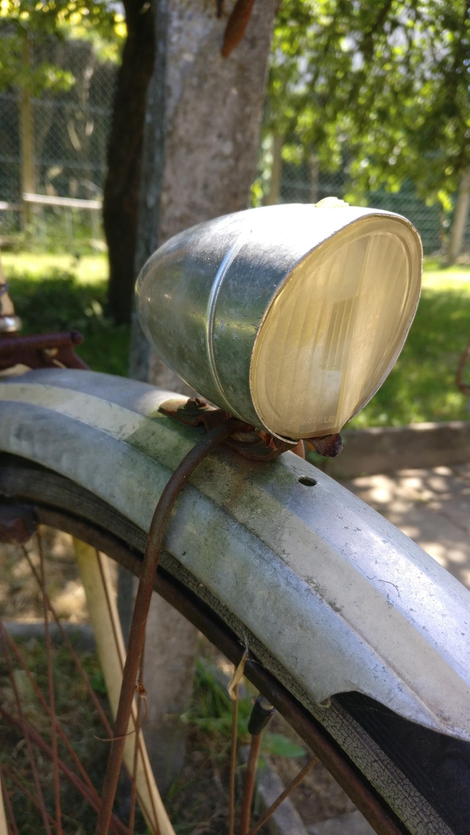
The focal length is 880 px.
Q: Depth order question: does the chrome headlight housing come after the rusty bracket located at (248,432) going away from the camera? Return JSON.
A: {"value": false}
Q: Depth to point (266,602), please. (Unit: millimetres) Return JSON.
A: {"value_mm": 288}
Q: Report the depth value at the yellowed plastic lens. (Unit: millimetres) Return JSON.
A: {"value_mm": 280}
Q: Please give distance of the chrome headlight housing located at (284,311) from the rusty bracket located at (248,432). (Unit: millimetres) Return JSON.
A: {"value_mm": 66}
